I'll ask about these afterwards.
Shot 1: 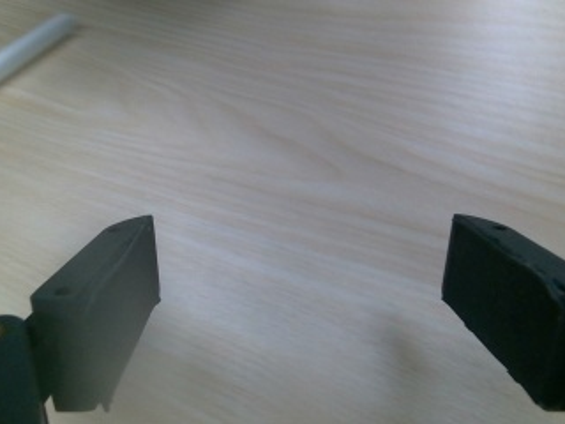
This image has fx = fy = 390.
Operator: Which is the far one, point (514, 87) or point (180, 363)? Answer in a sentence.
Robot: Point (514, 87) sits farther back.
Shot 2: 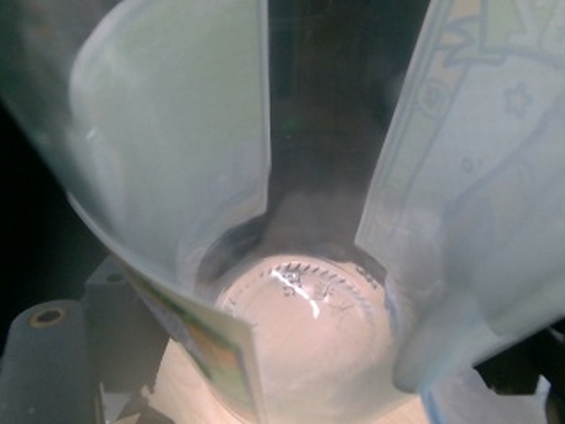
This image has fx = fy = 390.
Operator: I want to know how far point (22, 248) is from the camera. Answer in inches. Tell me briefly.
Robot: Maybe 43.8 inches.
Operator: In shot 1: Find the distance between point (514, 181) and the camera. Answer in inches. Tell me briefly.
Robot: 6.3 inches.
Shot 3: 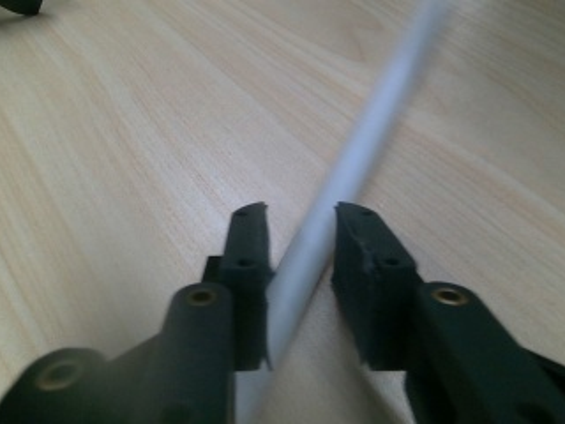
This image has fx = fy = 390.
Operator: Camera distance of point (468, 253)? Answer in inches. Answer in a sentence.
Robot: Its depth is about 4.7 inches.
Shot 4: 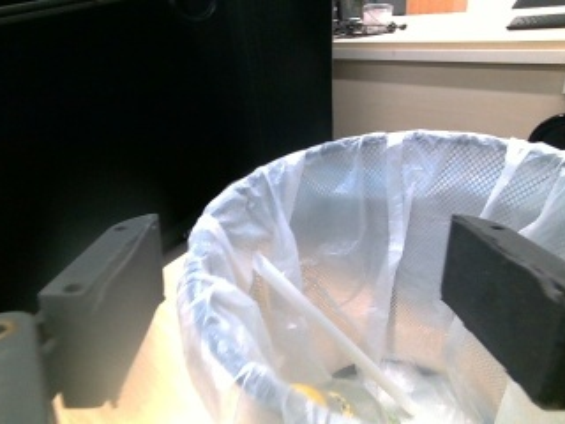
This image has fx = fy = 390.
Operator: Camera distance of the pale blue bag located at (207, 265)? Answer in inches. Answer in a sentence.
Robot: I'd say 8.0 inches.
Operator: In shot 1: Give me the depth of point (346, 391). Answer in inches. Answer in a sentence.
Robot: The depth is 4.7 inches.
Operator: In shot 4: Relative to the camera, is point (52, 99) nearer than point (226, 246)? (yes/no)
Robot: No.
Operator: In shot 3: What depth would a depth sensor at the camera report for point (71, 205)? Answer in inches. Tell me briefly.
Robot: 5.2 inches or so.
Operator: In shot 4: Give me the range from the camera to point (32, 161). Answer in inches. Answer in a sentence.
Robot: It's about 44.2 inches away.
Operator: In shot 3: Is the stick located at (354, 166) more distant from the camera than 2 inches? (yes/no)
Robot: Yes.
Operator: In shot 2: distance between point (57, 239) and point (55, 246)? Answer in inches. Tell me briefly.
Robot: Roughly 1.0 inches.
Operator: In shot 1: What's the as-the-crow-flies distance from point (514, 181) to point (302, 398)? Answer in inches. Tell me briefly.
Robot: Best guess: 4.7 inches.
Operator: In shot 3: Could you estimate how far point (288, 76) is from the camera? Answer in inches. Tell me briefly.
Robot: Roughly 6.4 inches.
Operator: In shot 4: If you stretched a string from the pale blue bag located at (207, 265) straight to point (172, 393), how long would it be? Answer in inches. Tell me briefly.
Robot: Looks like 12.2 inches.
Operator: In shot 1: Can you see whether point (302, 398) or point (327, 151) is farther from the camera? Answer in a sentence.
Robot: That would be point (327, 151).
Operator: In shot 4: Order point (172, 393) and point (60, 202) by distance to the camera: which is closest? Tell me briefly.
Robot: Point (172, 393), I think.
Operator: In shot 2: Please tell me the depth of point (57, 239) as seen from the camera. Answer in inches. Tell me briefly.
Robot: 45.6 inches, roughly.
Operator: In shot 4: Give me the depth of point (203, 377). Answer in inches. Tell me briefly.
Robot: 6.0 inches or so.
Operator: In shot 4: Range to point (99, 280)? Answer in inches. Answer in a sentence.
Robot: Its depth is about 2.8 inches.
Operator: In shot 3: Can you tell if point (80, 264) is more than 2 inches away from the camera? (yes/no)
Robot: Yes.
